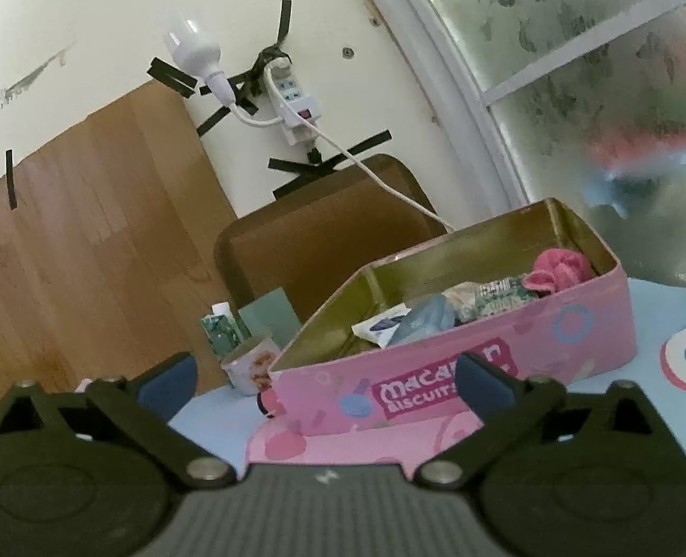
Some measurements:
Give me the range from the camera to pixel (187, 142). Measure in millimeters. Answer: Estimated at 596 millimeters.
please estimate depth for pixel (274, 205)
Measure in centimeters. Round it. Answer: Depth: 64 centimeters.
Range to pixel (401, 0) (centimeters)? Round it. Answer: Around 60 centimeters.
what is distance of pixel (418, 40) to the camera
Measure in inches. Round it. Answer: 24 inches from the camera.
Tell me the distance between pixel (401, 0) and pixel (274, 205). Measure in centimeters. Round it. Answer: That's roughly 46 centimeters.
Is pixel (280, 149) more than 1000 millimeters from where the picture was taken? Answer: no
